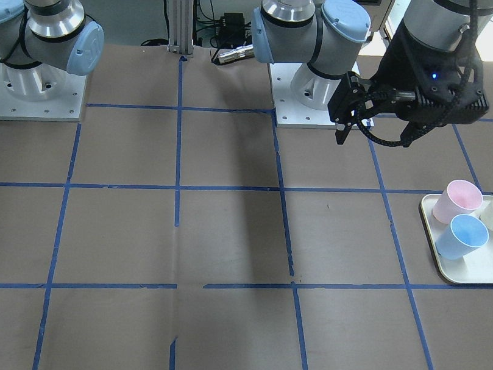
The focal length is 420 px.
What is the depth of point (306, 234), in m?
0.927
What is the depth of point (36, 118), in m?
1.043
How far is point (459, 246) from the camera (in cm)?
85.7
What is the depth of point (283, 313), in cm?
83.0
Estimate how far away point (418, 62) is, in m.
0.411
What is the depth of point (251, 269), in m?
0.876
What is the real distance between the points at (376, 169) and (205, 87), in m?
0.490
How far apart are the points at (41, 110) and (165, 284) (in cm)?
55.3
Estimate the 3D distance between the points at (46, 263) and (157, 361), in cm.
30.4
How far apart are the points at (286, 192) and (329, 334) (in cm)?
33.3
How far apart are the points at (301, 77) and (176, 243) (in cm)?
54.0
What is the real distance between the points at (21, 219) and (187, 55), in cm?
63.3
